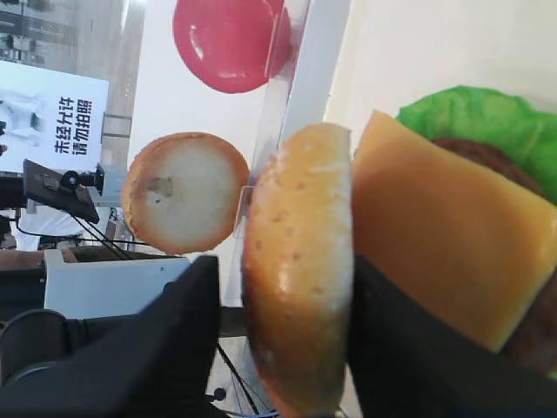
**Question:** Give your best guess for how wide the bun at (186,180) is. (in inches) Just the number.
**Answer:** 3.2

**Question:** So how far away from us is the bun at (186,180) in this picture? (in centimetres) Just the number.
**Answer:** 30.6

